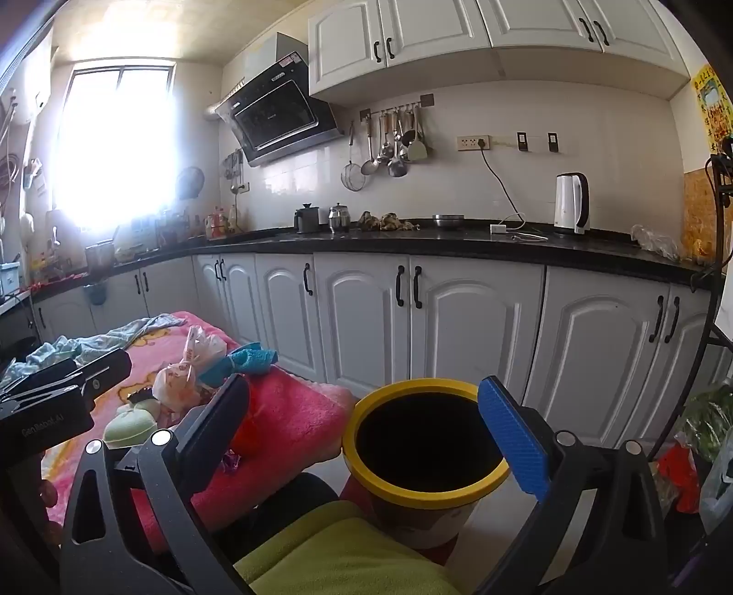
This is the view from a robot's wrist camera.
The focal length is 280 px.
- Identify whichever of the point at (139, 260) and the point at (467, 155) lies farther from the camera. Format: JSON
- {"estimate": "point at (139, 260)"}
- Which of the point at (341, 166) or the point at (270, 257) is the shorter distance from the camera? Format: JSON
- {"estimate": "point at (270, 257)"}
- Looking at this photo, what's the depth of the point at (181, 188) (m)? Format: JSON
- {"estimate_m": 1.93}
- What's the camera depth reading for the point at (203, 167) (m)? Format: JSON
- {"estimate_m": 2.08}
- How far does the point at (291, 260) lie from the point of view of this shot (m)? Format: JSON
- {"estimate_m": 1.11}
